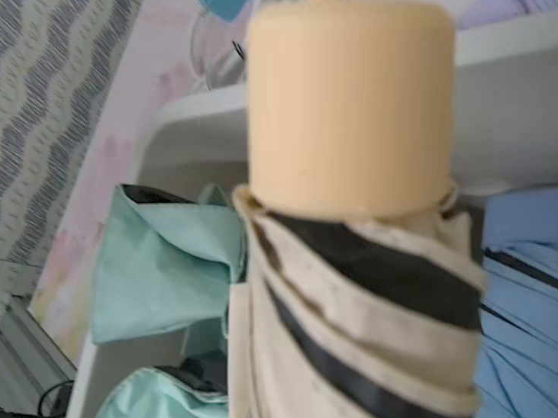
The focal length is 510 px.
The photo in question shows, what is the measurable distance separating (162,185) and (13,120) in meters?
0.47

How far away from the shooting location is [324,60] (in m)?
0.06

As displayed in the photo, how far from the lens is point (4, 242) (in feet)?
2.24

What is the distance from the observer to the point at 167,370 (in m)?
0.23

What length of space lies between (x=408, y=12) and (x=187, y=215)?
188 mm

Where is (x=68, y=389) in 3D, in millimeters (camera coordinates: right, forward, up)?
(-201, 530, -164)

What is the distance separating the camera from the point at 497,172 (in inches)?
8.46

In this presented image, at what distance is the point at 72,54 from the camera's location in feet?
2.25

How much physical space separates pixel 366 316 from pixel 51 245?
673 mm

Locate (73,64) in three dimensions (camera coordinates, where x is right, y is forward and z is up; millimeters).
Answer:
(-255, 689, 172)

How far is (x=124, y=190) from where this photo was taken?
0.793 feet

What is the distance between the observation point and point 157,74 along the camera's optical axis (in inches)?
23.51

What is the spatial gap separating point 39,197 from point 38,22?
0.659 feet

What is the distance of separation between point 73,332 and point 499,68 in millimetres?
536

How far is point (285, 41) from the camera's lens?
0.186ft

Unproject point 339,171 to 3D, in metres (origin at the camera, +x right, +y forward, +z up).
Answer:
(0.007, 0.056, 0.004)

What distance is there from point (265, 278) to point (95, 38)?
711mm

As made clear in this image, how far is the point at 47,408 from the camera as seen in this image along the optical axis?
1.809 feet
